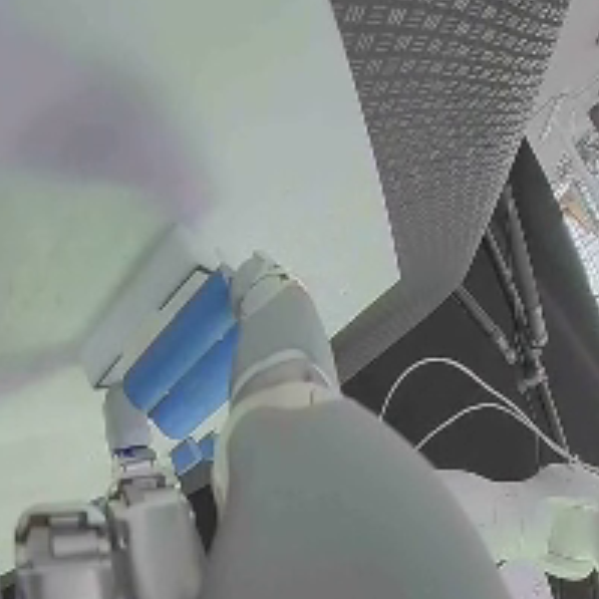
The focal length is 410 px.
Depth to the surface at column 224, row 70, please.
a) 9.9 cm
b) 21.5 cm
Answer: a
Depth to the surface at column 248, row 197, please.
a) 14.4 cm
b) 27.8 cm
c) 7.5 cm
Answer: a
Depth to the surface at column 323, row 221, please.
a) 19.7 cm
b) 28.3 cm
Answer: a
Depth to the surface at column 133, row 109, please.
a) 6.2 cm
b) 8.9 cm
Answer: b
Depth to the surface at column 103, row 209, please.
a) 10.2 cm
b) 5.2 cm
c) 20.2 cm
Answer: a
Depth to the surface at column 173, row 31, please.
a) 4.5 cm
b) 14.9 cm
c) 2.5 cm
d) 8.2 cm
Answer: d
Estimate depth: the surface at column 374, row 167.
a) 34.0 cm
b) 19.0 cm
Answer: b
